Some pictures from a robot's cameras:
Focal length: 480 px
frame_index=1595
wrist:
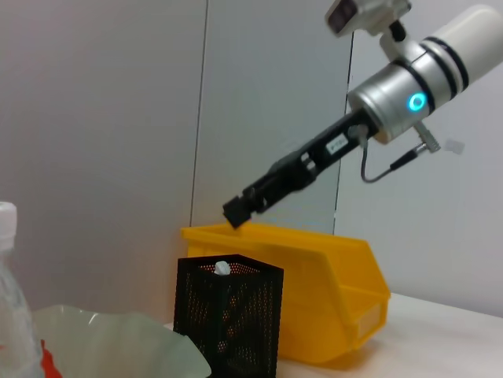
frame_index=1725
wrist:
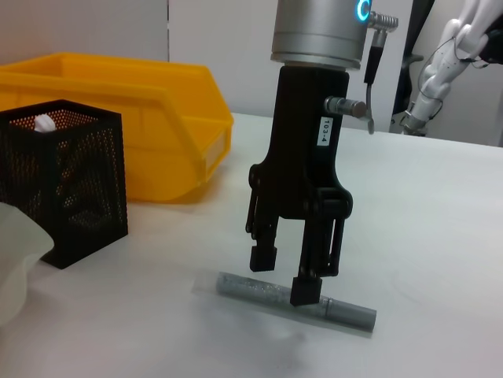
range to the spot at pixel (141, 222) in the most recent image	45.2cm.
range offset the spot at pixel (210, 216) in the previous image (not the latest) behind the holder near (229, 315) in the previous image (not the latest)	23.4cm.
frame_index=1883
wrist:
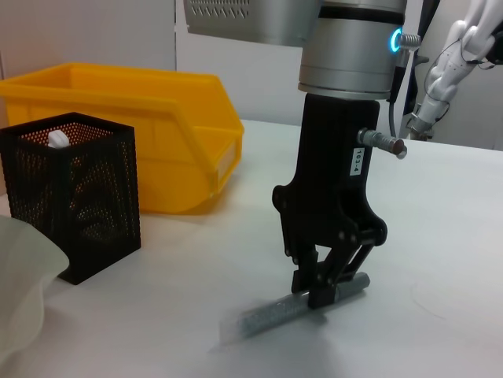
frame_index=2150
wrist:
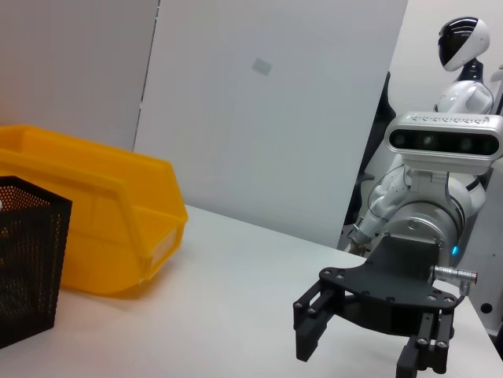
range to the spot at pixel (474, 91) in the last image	175.2cm.
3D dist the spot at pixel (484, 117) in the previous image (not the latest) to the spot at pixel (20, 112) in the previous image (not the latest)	238.1cm.
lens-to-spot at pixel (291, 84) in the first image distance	75.9cm.
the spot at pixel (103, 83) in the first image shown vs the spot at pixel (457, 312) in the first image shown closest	The spot at pixel (103, 83) in the first image shown.
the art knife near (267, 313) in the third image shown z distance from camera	33.7cm.
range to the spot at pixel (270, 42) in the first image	70.3cm.
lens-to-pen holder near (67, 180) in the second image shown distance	35.5cm.
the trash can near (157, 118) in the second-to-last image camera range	43.4cm.
